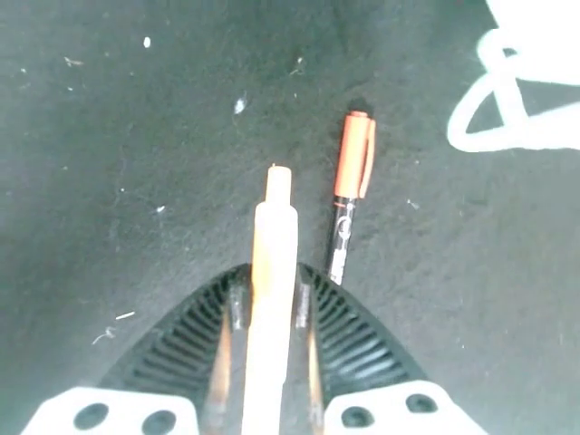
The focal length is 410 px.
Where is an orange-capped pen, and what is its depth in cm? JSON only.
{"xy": [348, 199], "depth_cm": 21.5}
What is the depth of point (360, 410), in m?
0.077
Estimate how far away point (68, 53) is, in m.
0.174
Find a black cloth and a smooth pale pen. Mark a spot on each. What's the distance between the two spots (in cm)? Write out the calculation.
Black cloth: pixel (109, 136), depth ~ 18.5 cm
Smooth pale pen: pixel (271, 236), depth ~ 12.3 cm
Difference in the image plane ~ 8.8 cm
Depth difference = 18.5 - 12.3 = 6.2 cm
Straight-line distance = sqrt(difference in the image plane**2 + depth difference**2) = sqrt(8.8**2 + 6.2**2) = 10.8 cm
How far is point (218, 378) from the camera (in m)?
0.092
